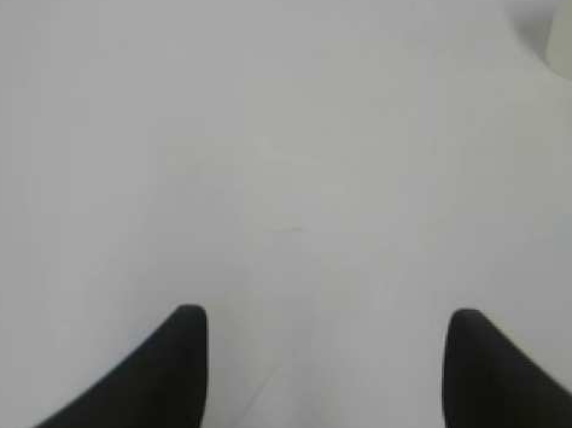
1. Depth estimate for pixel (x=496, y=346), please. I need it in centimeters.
~10.0 cm
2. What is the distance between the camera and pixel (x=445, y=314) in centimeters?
~36.7 cm
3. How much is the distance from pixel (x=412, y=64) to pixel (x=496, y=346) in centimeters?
~44.1 cm
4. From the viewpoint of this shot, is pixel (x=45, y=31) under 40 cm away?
No
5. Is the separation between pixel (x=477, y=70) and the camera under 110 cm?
Yes
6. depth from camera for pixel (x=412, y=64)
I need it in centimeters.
~50.7 cm
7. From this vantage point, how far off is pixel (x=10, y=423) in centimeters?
~34.4 cm
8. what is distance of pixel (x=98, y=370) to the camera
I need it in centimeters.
~35.9 cm
